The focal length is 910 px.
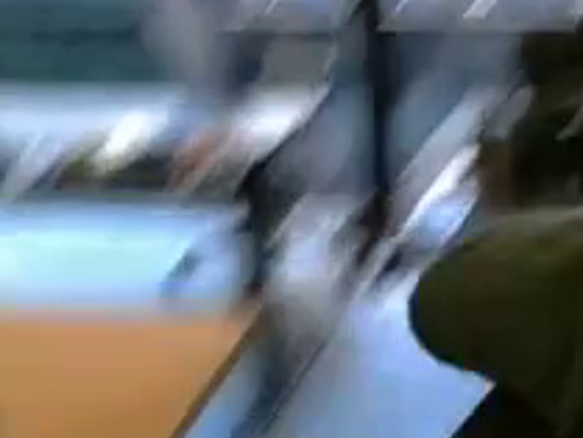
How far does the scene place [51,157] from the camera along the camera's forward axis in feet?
8.200

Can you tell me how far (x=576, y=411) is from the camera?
0.085m

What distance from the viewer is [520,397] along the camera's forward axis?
91mm

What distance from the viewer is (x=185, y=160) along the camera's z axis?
2.343 meters

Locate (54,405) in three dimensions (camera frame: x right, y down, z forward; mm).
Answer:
(-279, 227, 1153)

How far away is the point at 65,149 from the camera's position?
253.5 cm

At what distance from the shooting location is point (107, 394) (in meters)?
1.158

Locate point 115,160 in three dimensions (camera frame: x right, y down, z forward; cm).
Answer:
(-42.9, -14.5, 241.9)

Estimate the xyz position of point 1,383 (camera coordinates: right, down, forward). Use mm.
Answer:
(-359, 211, 1225)

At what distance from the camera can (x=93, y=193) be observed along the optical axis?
7.430ft

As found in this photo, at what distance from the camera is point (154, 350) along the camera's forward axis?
1254 millimetres

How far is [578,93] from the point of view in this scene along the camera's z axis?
34.6cm
